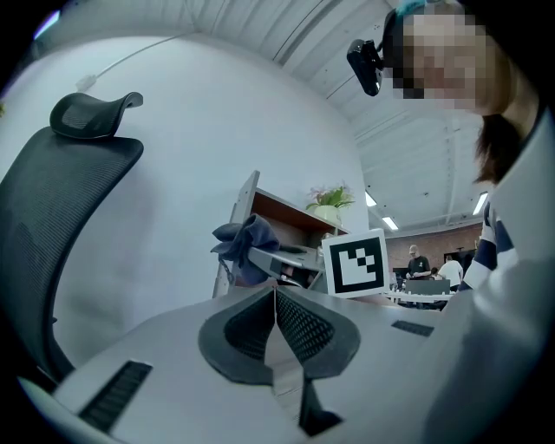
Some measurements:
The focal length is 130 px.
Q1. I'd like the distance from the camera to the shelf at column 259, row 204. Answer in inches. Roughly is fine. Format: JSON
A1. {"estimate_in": 14}

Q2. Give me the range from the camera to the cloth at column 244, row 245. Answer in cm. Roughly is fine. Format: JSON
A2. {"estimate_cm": 20}

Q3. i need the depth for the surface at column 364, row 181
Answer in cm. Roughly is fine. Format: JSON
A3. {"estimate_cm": 241}

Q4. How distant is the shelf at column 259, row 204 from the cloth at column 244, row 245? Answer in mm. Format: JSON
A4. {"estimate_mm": 177}

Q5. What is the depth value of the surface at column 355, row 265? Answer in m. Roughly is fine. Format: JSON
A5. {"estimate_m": 0.11}

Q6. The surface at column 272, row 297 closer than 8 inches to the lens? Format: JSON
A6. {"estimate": true}

